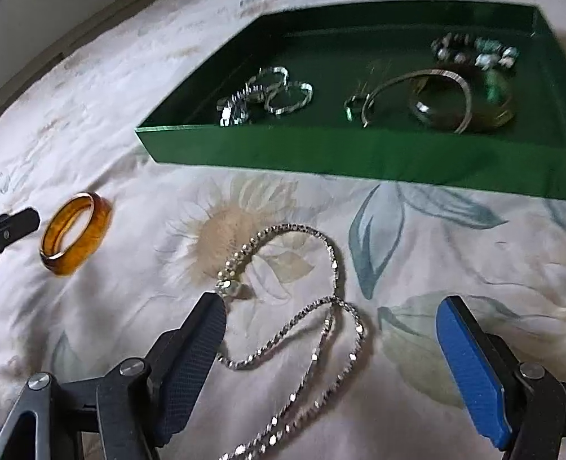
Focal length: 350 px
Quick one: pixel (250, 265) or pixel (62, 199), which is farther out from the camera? It's pixel (62, 199).
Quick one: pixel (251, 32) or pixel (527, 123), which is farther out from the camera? It's pixel (251, 32).
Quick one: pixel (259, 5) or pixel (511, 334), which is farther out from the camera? It's pixel (259, 5).
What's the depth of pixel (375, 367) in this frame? It's roughly 12.1 centimeters from the lens.
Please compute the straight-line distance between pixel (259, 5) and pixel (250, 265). approx 52.5 centimeters
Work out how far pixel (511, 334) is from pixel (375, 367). Approximately 5.5 centimeters.
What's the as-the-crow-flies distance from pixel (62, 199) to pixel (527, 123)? Approximately 39.1 centimeters.
